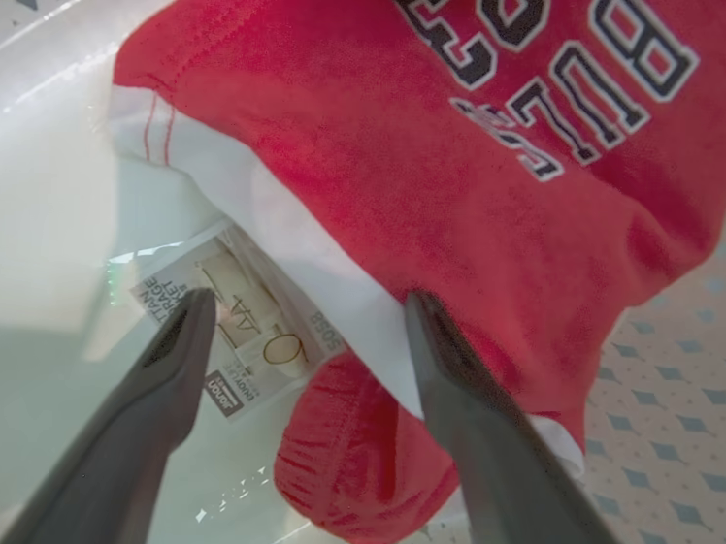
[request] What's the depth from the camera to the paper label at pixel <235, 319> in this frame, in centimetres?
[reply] about 16.7 centimetres
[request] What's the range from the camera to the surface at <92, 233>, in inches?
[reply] about 5.8 inches
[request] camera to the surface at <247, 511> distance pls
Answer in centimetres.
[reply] about 17.9 centimetres
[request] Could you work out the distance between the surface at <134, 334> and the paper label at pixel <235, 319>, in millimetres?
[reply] about 35 millimetres
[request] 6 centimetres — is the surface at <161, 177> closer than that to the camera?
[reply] no
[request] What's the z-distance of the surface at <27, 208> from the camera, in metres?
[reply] about 0.136 metres
